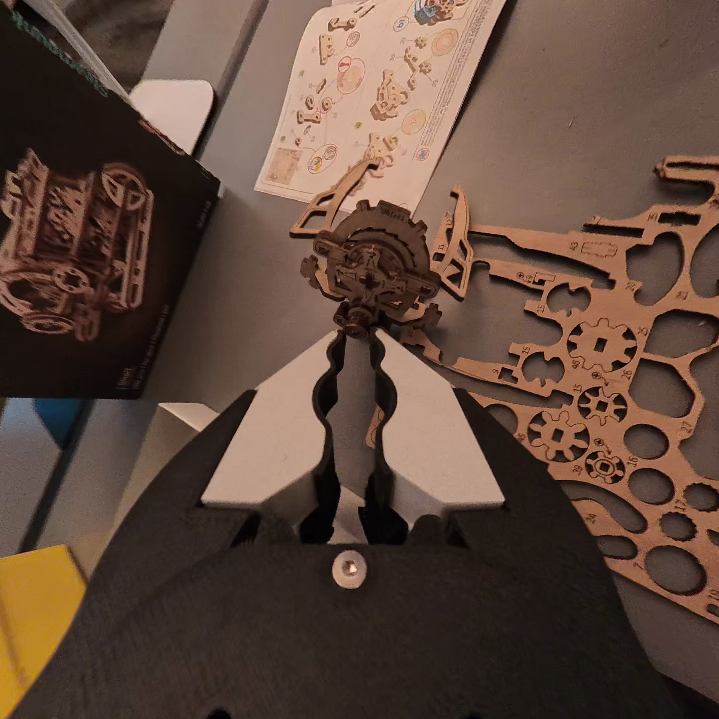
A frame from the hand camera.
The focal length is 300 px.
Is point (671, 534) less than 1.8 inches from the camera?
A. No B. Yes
A. No
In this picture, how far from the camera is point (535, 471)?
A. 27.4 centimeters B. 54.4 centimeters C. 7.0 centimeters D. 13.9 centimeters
C. 7.0 centimeters
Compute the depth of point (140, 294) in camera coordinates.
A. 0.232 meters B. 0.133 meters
A. 0.232 meters
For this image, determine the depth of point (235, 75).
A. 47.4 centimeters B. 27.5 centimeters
B. 27.5 centimeters
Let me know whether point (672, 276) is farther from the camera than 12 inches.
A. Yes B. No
B. No
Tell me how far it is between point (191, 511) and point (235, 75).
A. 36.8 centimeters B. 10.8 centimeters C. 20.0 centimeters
A. 36.8 centimeters
